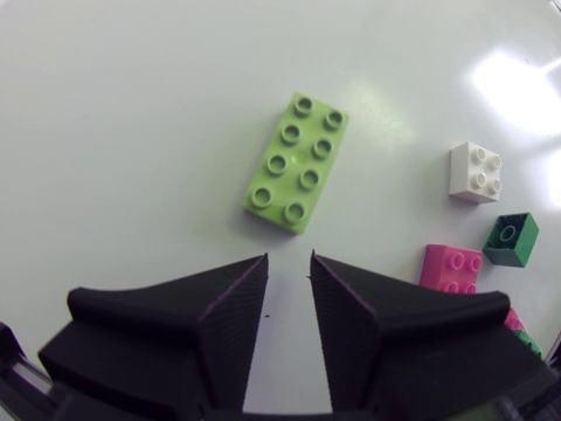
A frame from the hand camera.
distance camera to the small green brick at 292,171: 12 centimetres
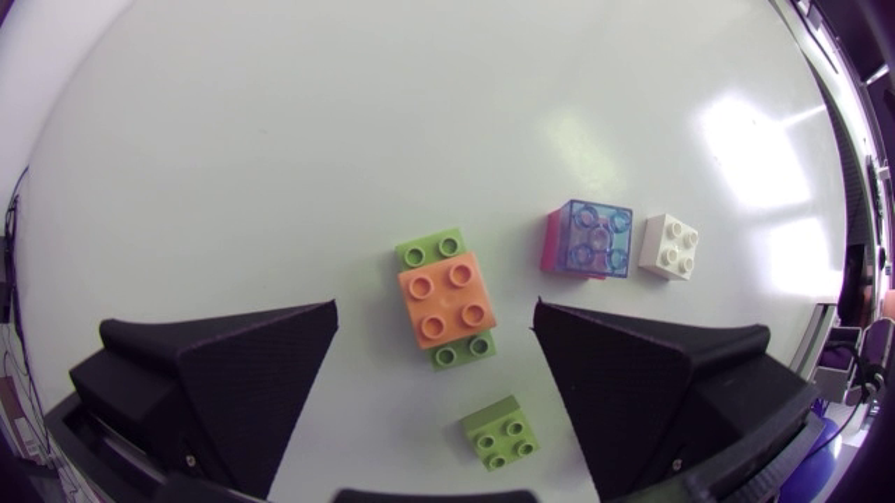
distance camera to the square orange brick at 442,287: 13 centimetres
